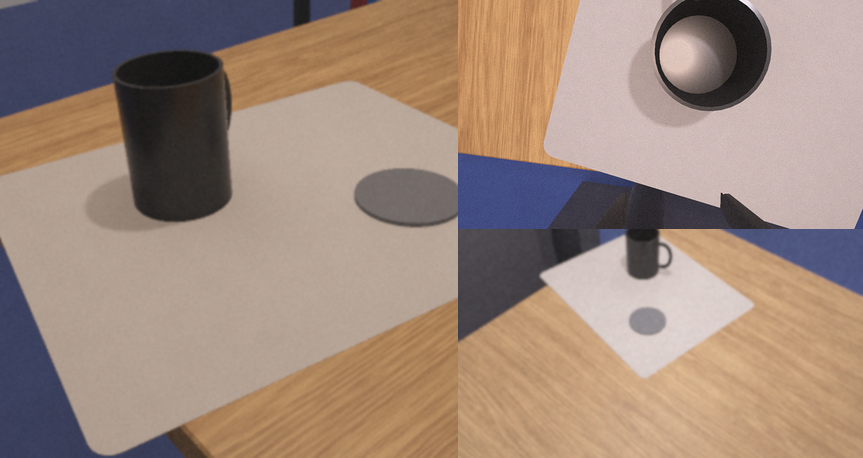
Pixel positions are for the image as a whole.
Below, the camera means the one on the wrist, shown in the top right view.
(1) Please report the distance between the lens and point <580, 146>. A rough figure will do. Don't use digits.
Solution: three hundred sixty-five millimetres
(2) Say which is nearer to the lens: the mug at <710, 52> or point <670, 218>.
Solution: the mug at <710, 52>
(3) How far into the scene is point <792, 156>, counting from the camera? A rough figure will do. Don't use digits.
Solution: three hundred sixty millimetres
